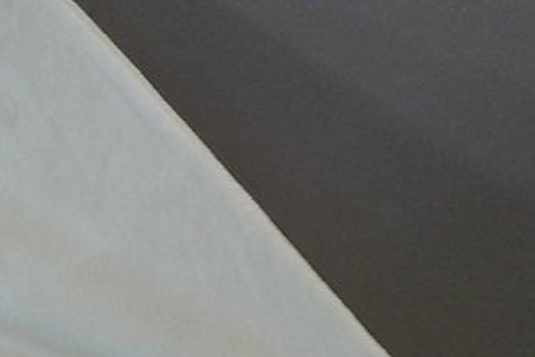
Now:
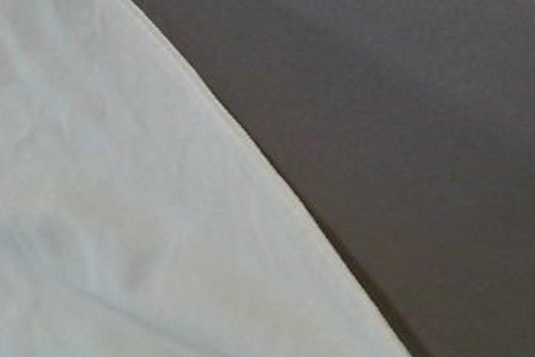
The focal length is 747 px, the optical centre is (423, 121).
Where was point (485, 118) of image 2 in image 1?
[427, 131]
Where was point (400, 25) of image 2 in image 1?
[340, 30]
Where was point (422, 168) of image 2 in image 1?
[360, 183]
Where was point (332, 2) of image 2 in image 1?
[270, 5]
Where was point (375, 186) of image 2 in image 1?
[311, 201]
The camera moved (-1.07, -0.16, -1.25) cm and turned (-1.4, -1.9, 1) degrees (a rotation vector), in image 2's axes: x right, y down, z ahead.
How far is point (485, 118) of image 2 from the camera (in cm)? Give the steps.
Match in image 1: (427, 131)
Lens distortion: small
With the camera's turn undone = (427, 131) rotated by (1.4, 1.9, -1) degrees = (452, 112)
Shift in x = 452 − 485 = -33 px
Pixels from centre = 452 − 423 = 29 px
Depth = (focal length × move right − pixels from centre × move ahead) ÷ shift = (747 × (-1.07) − 29 × (-1.25)) ÷ (-33) = (-799.29 − (-36.25)) ÷ (-33) = -763.04 ÷ (-33) = 23.1 cm
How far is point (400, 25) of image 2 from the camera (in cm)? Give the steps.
Match in image 1: (340, 30)
Lens distortion: small
With the camera's turn undone = (340, 30) rotated by (1.4, 1.9, -1) degrees = (363, 13)
Shift in x = 363 − 400 = -37 px
Pixels from centre = 363 − 423 = -60 px
Depth = (focal length × move right − pixels from centre × move ahead) ÷ shift = (747 × (-1.07) − (-60) × (-1.25)) ÷ (-37) = (-799.29 − 75) ÷ (-37) = -874.29 ÷ (-37) = 23.6 cm
